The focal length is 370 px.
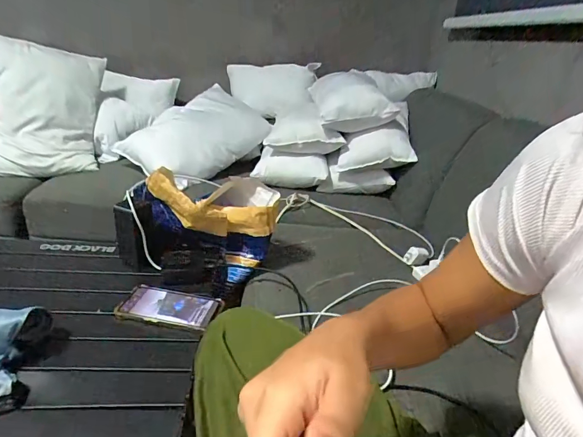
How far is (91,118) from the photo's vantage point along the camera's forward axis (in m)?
1.323

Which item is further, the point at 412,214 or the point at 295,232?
the point at 412,214

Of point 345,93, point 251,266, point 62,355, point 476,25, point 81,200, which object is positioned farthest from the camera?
point 81,200

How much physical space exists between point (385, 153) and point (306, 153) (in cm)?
26.5

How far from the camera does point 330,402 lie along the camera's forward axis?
0.178 m

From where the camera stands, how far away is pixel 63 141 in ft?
4.151

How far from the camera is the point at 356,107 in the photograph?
45.44 inches

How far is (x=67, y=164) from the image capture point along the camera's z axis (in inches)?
49.61

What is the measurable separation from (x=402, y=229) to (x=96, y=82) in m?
1.257

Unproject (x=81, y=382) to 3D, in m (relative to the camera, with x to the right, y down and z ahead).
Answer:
(-0.281, 0.220, 0.500)

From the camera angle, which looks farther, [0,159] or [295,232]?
[0,159]

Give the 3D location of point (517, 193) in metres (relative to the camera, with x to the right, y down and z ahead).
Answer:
(0.149, -0.017, 0.246)

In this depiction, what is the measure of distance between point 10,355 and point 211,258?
37.0 centimetres

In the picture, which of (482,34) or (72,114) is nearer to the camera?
(482,34)

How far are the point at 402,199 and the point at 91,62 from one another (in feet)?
3.984

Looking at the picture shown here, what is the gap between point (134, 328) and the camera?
0.607 meters

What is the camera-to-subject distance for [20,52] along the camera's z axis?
4.011 feet

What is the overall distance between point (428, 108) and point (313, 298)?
92.1 cm

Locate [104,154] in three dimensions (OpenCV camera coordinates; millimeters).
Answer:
(-698, -240, 1393)

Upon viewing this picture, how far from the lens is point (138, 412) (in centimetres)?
47.0

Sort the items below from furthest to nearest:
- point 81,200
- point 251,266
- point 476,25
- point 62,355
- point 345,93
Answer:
point 81,200 > point 345,93 > point 476,25 > point 251,266 > point 62,355

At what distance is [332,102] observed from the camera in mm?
1207

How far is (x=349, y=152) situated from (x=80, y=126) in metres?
0.930
